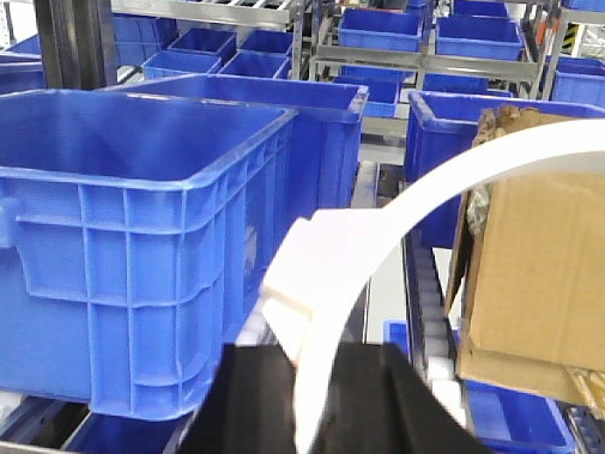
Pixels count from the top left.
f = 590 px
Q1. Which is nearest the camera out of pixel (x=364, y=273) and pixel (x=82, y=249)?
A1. The closer one is pixel (x=364, y=273).

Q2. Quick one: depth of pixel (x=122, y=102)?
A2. Estimated at 29.6 in.

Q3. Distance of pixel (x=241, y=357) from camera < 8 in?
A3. yep

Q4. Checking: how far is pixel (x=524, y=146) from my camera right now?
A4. The depth is 4.4 in.

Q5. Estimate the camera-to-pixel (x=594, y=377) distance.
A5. Roughly 18.5 in.

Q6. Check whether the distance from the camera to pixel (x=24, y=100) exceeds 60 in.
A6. nope

